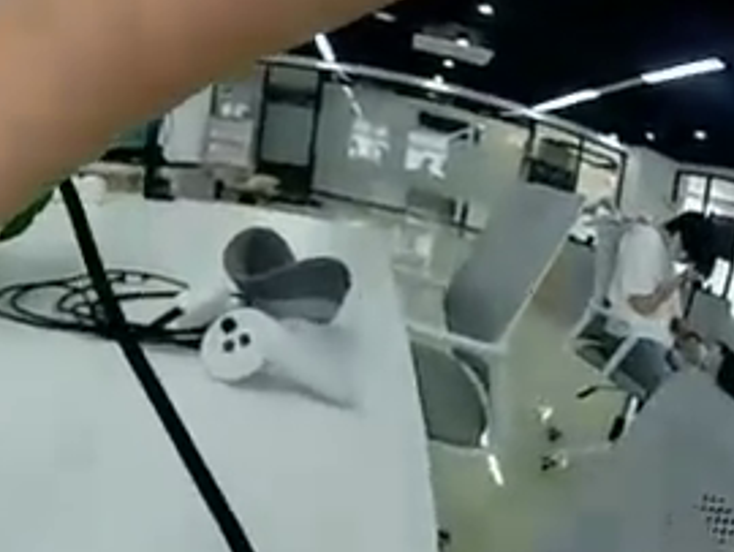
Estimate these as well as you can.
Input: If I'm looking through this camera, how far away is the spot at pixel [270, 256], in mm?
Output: 705 millimeters
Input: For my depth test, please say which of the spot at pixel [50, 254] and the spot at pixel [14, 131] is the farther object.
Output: the spot at pixel [50, 254]
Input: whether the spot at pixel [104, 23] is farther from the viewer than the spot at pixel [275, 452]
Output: nope
